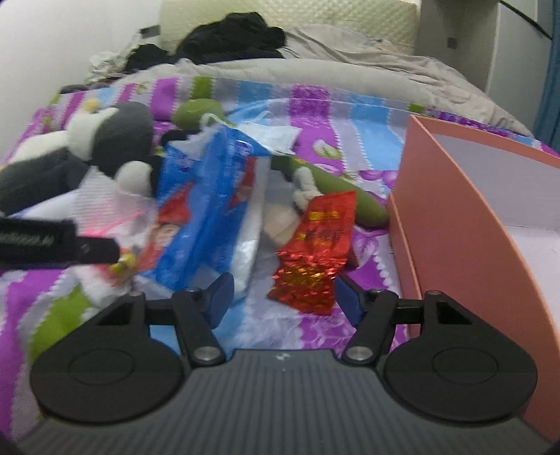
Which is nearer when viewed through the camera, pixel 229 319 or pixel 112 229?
pixel 229 319

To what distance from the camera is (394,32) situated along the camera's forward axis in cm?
135.6

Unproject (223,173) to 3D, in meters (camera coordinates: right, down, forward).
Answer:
(-0.042, -0.030, 0.176)

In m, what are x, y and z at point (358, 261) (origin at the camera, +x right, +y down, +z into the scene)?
(0.067, 0.041, 0.227)

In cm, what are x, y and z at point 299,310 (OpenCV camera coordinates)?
(1.1, 7.0, 18.4)

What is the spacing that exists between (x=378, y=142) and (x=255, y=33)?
71.7 cm

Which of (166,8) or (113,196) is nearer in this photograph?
(113,196)

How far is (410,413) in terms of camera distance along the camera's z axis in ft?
0.115

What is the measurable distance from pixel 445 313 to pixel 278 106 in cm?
46.0

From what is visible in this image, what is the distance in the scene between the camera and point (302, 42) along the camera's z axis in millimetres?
808

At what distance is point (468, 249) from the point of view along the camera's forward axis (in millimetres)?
108

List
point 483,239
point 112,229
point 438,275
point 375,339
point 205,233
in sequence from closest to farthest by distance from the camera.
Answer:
point 375,339 < point 483,239 < point 438,275 < point 205,233 < point 112,229

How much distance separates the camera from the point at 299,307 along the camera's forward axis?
7.27 inches

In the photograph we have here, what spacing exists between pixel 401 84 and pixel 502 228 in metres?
0.548

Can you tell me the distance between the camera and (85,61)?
1102 mm

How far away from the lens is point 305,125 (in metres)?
0.434

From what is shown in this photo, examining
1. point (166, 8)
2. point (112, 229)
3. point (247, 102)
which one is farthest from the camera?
point (166, 8)

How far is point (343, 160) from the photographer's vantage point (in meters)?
0.365

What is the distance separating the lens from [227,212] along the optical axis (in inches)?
7.28

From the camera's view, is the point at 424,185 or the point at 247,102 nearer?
the point at 424,185

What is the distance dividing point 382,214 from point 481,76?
188.1cm

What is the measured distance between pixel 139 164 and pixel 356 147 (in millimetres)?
314

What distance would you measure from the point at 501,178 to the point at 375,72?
0.413 meters
